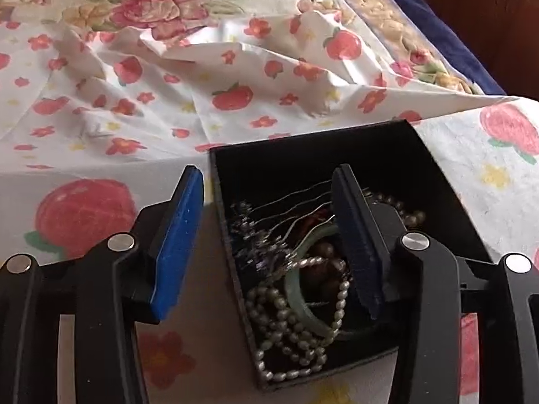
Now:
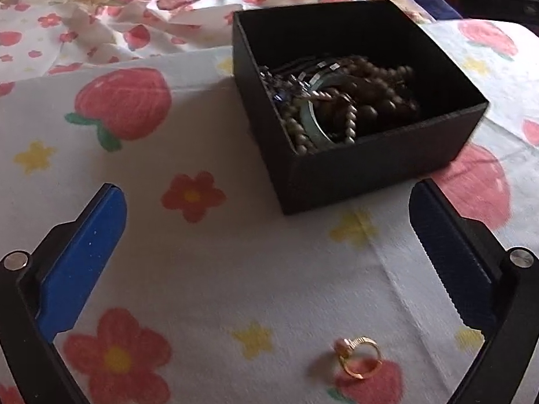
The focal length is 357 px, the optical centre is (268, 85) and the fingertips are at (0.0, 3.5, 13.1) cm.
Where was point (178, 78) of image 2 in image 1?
[147, 199]
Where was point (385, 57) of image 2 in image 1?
[393, 183]
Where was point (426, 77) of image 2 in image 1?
[436, 220]
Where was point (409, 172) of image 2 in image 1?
[399, 347]
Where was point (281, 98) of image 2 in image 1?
[262, 265]
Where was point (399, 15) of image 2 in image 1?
[407, 134]
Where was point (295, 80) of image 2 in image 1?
[280, 243]
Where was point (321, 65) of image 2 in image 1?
[314, 213]
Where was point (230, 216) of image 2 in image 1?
[200, 385]
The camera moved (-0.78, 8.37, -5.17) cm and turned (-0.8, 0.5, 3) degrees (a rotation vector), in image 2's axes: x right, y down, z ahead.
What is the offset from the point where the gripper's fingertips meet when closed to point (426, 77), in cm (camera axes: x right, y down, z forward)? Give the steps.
Match in image 1: (436, 220)
Lens distortion: too large to triangulate
Depth: about 23.5 cm
Right of the camera: about 11.2 cm
Down from the camera: about -0.6 cm
Offset = (right, down, depth) - fingertips = (11.2, -0.6, 23.5) - (0.0, 3.5, 13.1) = (11.2, -4.1, 10.4) cm
Between the fingers? no
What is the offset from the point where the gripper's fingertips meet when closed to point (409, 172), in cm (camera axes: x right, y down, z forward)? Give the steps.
Match in image 1: (399, 347)
Lens distortion: too large to triangulate
Depth: about 20.1 cm
Right of the camera: about 8.6 cm
Down from the camera: about 5.3 cm
Offset = (right, down, depth) - fingertips = (8.6, 5.3, 20.1) - (0.0, 3.5, 13.1) = (8.6, 1.8, 7.0) cm
Between the fingers? no
